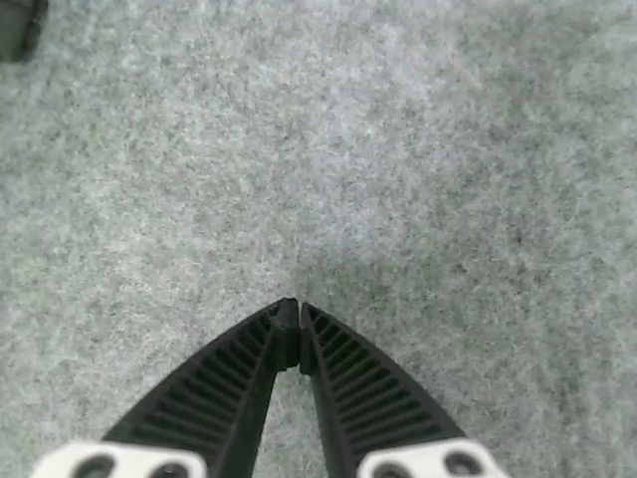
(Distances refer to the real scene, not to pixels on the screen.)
Prompt: For the log: distance between pixel 80,62 and pixel 335,401? Tell me briefly.
Response: The estimated distance from pixel 335,401 to pixel 80,62 is 13.4 centimetres.

Prompt: What is the direct line distance between pixel 83,81 and pixel 223,97? Tell me briefly.
Response: distance from pixel 83,81 to pixel 223,97 is roughly 4.6 centimetres

Prompt: I'm checking: pixel 223,97 further than 9.7 centimetres from the camera? Answer yes or no.
Response: yes

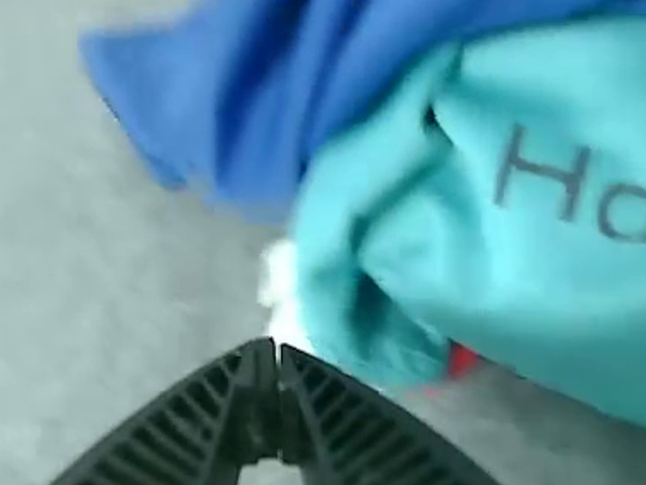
Prompt: For the log: distance between pixel 353,40 and pixel 489,107? Tell me briefly.
Response: The estimated distance from pixel 489,107 to pixel 353,40 is 3.8 centimetres.

Prompt: What is the direct line distance between pixel 302,333 and pixel 45,173? Tell me briefly.
Response: distance from pixel 302,333 to pixel 45,173 is roughly 20.5 centimetres

Prompt: I'm checking: pixel 489,107 further than 30 centimetres from the camera? Answer yes or no.
Response: no

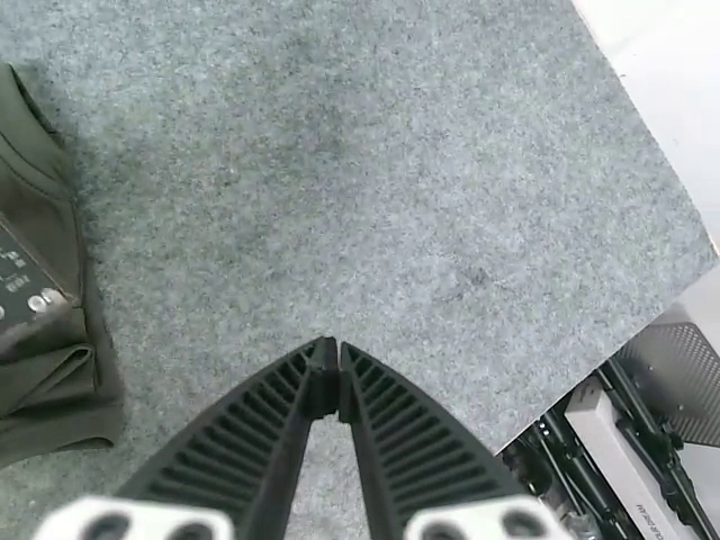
Prompt: For the log: distance between pixel 426,467 and pixel 302,127? Tell me briefly.
Response: The estimated distance from pixel 302,127 to pixel 426,467 is 27.2 centimetres.

Prompt: What is the direct line distance between pixel 649,197 and pixel 305,504? Tell me briefly.
Response: distance from pixel 649,197 to pixel 305,504 is roughly 33.8 centimetres

Prompt: I'm checking: pixel 305,504 further than 20 centimetres from the camera? Answer yes or no.
Response: yes

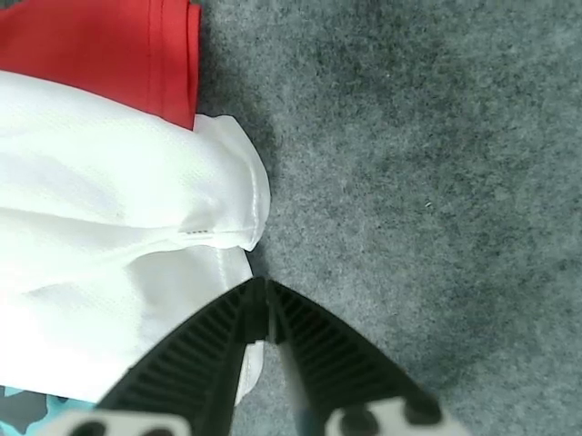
Prompt: For the log: distance between pixel 175,350 and pixel 438,38? Tell me briefly.
Response: The estimated distance from pixel 438,38 to pixel 175,350 is 19.2 centimetres.

Prompt: What is the direct line distance between pixel 410,18 and pixel 79,35? Tell me briefly.
Response: distance from pixel 410,18 to pixel 79,35 is roughly 15.4 centimetres

Prompt: I'm checking: pixel 438,38 further than 11 centimetres from the camera? Answer yes or no.
Response: yes

